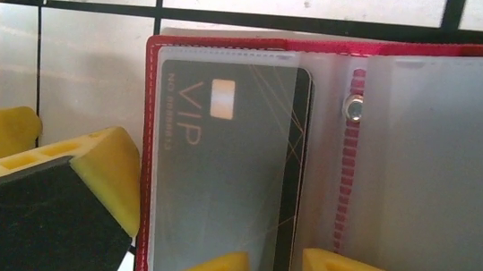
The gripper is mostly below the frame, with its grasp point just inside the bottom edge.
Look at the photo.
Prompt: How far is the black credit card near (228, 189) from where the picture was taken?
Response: 4.1 in

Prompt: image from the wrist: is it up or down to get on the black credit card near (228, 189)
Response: up

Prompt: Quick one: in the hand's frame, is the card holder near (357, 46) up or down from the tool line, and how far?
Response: up 2.2 in

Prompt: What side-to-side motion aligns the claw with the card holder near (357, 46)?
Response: right 0.7 in

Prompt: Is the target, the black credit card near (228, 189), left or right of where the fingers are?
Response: left

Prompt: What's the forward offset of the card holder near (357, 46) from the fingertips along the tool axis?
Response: 0.6 in

